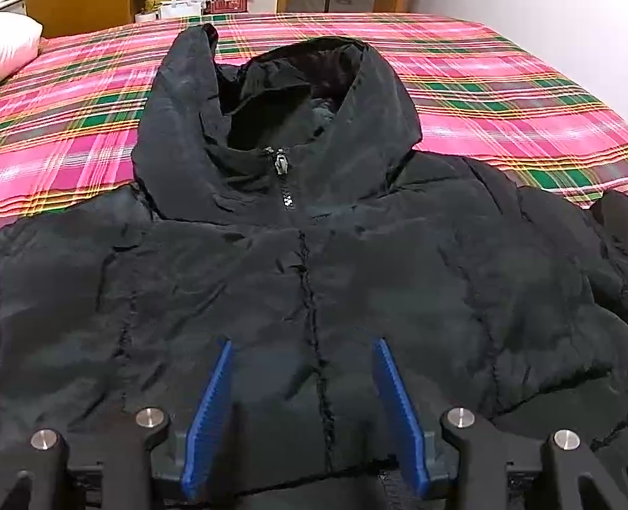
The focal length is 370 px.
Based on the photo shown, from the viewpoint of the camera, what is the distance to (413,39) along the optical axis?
77.4cm

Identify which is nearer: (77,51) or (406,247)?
(406,247)

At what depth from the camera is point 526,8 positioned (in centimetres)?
125.4

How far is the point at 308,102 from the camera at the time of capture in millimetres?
313

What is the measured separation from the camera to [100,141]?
0.38 metres

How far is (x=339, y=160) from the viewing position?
0.924 ft

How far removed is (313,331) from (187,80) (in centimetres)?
26.2

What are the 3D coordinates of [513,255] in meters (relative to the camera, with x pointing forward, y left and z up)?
(0.212, -0.127, 0.000)

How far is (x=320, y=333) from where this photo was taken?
170 mm

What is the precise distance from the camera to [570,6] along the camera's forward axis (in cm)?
100.5

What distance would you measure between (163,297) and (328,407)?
94mm

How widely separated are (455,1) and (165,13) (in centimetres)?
172.0

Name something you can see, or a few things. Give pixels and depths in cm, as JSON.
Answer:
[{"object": "black hooded puffer jacket", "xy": [310, 281], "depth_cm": 18.9}]

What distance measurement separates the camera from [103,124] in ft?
1.33

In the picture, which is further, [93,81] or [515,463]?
[93,81]

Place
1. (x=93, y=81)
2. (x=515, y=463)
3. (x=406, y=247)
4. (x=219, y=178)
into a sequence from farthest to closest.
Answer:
(x=93, y=81), (x=219, y=178), (x=406, y=247), (x=515, y=463)

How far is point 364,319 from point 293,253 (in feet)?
0.18

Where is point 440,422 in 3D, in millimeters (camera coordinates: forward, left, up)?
(75, -29, -38)
